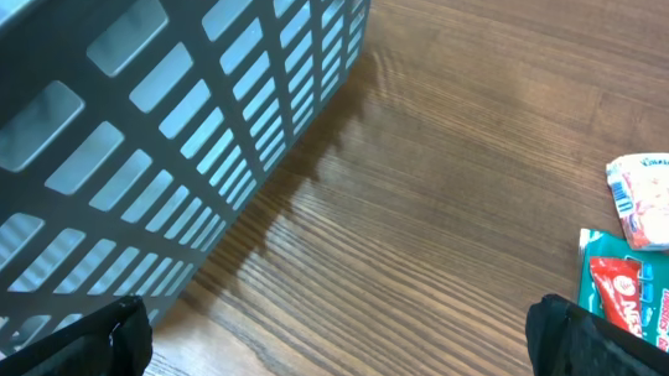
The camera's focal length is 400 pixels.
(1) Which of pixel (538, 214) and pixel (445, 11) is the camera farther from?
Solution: pixel (445, 11)
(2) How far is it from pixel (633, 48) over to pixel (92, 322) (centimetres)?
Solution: 48.1 cm
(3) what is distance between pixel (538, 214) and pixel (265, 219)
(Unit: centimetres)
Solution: 23.0 cm
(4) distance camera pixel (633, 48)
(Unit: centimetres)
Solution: 37.8 cm
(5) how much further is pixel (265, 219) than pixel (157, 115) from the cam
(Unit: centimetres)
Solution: 20.1 cm
